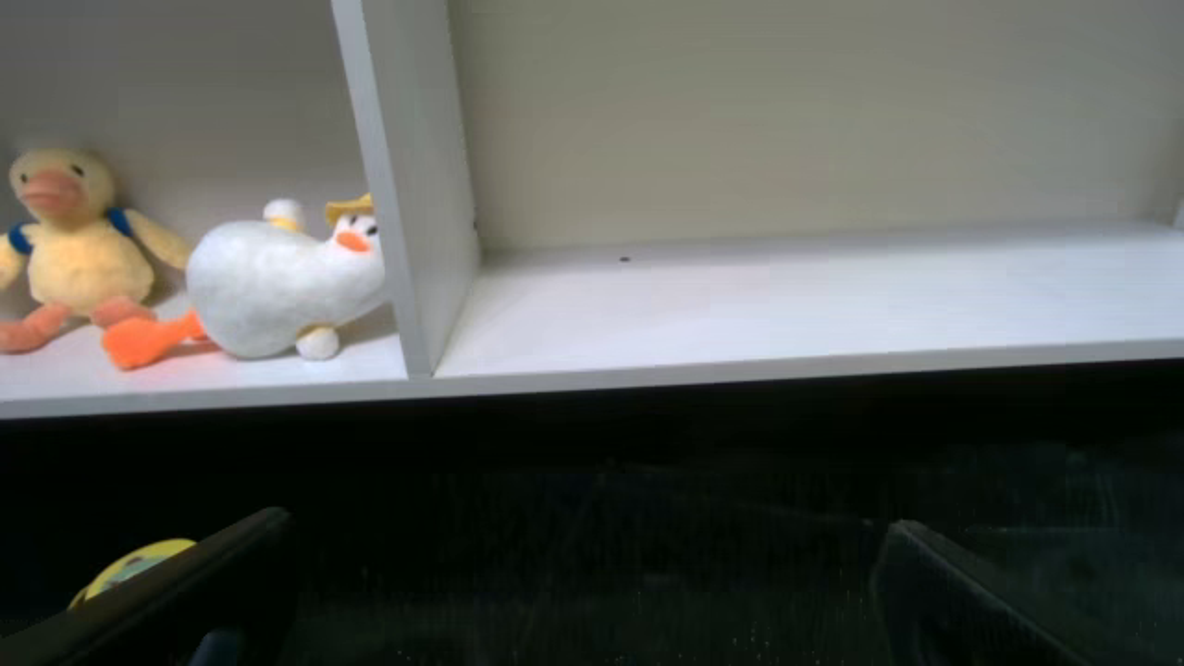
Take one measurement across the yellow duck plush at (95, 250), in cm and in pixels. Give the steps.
Physical span ≈ 10.9 cm
Edges: (95, 158), (95, 322)
Span in the image = 322 − 158 = 164 px
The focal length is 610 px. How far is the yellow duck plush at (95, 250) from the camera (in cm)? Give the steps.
Depth = focal length × physical span ÷ span in the image = 610 × 10.9 ÷ 164 = 40.5 cm
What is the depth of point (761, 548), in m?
0.313
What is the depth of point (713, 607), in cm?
28.4
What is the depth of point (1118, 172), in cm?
44.5
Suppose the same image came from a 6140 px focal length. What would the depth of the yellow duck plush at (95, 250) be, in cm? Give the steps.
Depth = focal length × physical span ÷ span in the image = 6140 × 10.9 ÷ 164 = 408.1 cm
